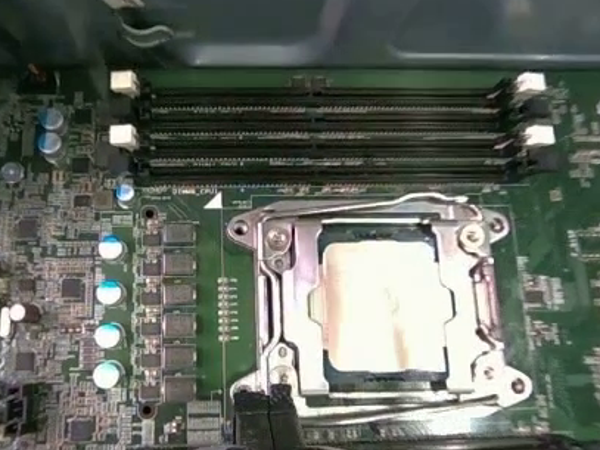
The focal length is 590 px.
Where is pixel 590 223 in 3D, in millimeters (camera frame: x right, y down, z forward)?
(107, -1, 231)

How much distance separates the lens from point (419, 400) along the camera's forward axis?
0.668ft

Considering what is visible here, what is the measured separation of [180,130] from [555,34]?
0.140 metres

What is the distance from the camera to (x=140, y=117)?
198 millimetres

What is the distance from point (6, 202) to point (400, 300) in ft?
0.463

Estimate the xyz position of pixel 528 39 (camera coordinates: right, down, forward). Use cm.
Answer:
(8.3, -6.8, 22.0)

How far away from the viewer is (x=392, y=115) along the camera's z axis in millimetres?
224

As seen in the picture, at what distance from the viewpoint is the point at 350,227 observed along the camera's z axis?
0.211 meters

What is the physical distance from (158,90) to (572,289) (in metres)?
0.167

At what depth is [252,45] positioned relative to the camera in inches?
8.38

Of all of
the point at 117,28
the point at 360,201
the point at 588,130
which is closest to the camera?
the point at 117,28

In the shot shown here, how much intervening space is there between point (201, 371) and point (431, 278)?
0.084 metres

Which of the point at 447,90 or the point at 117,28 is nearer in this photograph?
the point at 117,28

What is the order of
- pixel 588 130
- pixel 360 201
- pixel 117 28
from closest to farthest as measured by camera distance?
pixel 117 28
pixel 360 201
pixel 588 130

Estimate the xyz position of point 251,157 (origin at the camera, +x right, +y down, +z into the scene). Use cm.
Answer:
(-1.8, -2.5, 21.3)

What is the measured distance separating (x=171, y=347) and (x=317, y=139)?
0.091m

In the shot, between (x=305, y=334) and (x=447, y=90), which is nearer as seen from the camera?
(x=305, y=334)

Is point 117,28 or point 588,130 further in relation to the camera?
point 588,130

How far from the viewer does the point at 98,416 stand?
0.189 m

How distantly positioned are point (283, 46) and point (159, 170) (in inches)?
2.58

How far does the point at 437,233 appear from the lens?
0.700ft

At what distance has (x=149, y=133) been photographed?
0.664 feet

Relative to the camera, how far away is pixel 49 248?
0.644 ft
